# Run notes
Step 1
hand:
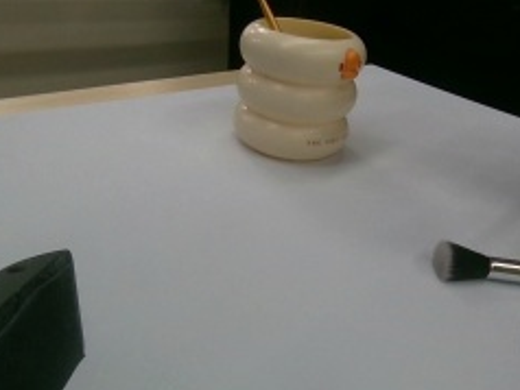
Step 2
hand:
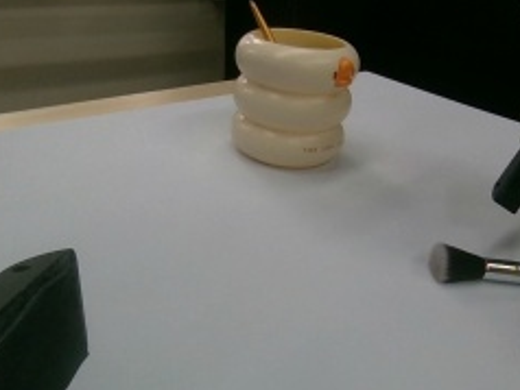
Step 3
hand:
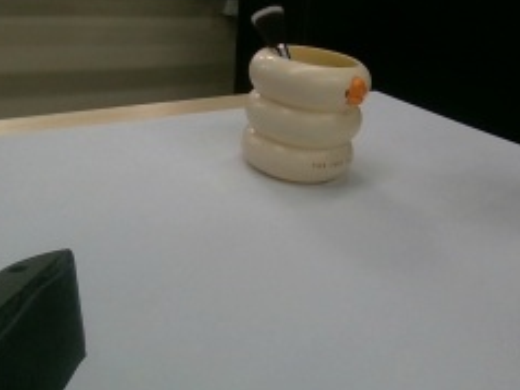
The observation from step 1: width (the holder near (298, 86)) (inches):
3.6
